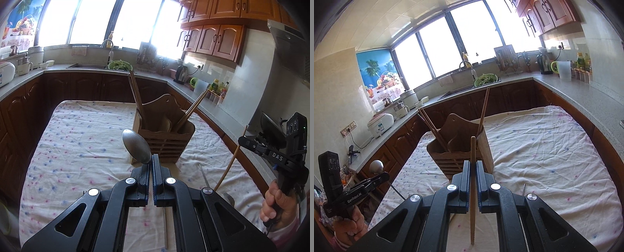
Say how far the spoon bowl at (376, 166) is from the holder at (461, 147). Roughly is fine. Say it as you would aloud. twenty-one centimetres
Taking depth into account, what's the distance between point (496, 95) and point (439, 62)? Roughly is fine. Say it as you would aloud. one hundred thirty-two centimetres
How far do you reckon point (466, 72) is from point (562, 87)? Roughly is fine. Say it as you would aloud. one hundred thirty-eight centimetres
